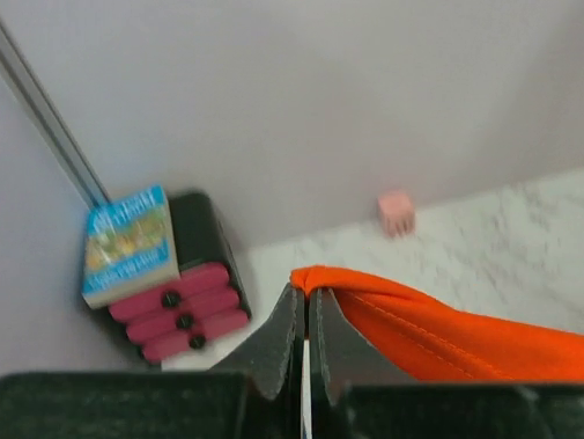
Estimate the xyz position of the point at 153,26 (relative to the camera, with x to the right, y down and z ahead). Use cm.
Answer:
(-19.0, -26.6, 63.7)

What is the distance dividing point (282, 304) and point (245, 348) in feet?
0.101

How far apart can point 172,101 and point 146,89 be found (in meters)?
0.041

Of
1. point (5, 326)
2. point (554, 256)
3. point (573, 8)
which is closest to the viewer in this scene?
point (5, 326)

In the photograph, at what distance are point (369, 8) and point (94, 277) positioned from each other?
55.3 centimetres

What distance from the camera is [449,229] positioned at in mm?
869

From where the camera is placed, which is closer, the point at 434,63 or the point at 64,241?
the point at 64,241

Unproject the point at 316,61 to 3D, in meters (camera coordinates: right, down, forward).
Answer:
(0.038, -0.241, 0.701)

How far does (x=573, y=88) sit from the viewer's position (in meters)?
0.792

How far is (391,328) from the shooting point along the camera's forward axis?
0.516ft

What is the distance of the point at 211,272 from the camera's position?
2.235 ft

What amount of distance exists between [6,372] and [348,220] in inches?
24.62

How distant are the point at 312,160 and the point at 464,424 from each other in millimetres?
795

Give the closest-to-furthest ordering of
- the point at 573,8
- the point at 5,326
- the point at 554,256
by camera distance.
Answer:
1. the point at 5,326
2. the point at 573,8
3. the point at 554,256

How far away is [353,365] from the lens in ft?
0.264

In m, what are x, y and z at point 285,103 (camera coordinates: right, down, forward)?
(-0.011, -0.186, 0.739)

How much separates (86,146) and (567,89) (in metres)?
0.831

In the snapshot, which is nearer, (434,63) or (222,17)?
(222,17)

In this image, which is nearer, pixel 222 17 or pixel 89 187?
pixel 222 17

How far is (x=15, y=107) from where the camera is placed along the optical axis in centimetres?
63.2

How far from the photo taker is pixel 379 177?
863 millimetres

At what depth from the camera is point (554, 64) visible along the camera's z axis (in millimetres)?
756

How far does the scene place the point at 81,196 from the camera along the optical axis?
0.758 metres
